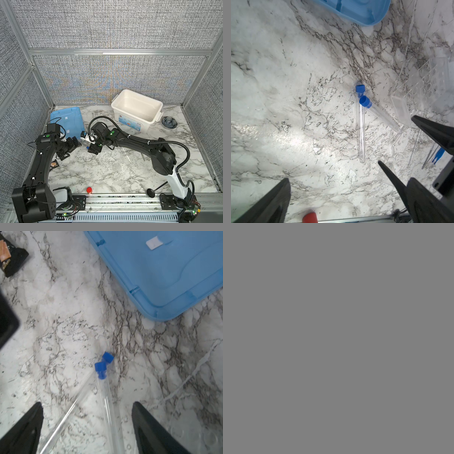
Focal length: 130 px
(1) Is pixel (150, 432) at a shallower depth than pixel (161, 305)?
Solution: Yep
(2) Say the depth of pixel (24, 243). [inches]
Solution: 8.0
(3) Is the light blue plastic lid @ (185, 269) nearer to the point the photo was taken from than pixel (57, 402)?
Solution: Nope
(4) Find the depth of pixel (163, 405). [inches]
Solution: 7.8
